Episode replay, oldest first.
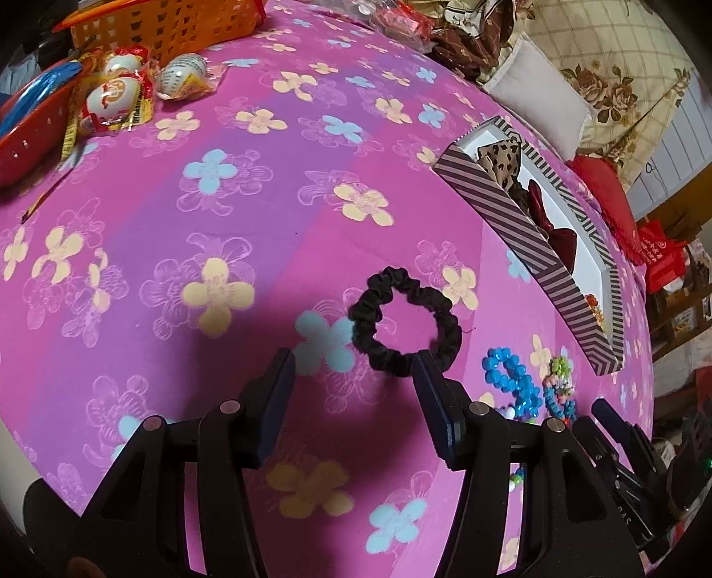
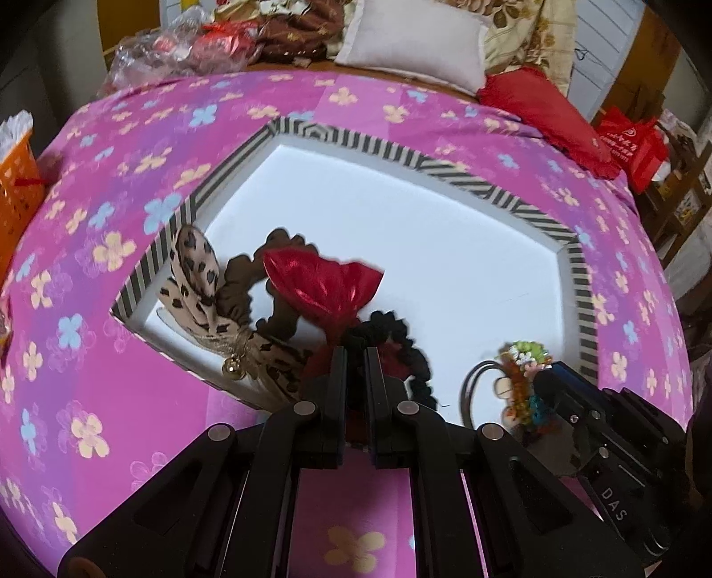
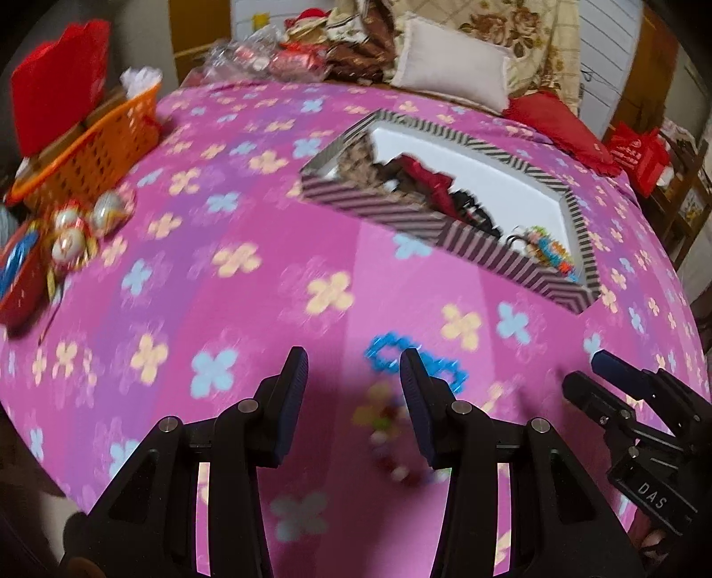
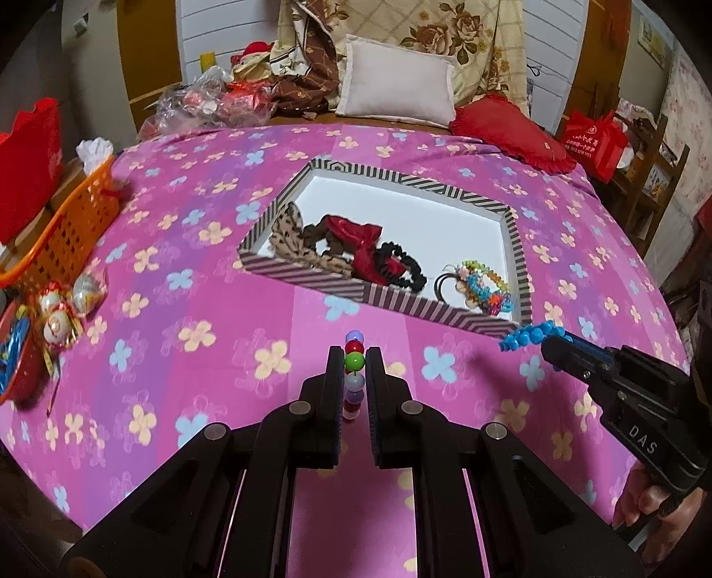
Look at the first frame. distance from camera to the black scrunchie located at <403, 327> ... 0.16 m.
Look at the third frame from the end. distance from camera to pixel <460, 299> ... 0.19 m.
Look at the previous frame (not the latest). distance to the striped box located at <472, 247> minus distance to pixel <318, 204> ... -0.04 m.
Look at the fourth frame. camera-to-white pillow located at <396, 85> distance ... 0.71 m.
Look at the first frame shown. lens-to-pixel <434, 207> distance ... 0.21 m.
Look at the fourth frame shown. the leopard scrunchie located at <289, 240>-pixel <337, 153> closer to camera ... The leopard scrunchie located at <289, 240>.
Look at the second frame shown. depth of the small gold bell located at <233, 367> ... 0.14 m.
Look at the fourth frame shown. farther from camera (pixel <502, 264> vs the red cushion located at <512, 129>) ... The red cushion located at <512, 129>.
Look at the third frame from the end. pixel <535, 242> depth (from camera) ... 0.24 m.
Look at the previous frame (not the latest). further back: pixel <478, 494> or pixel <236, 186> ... Pixel <236, 186>.
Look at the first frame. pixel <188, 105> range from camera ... 0.17 m.
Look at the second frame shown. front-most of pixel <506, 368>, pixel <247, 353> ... Pixel <247, 353>.
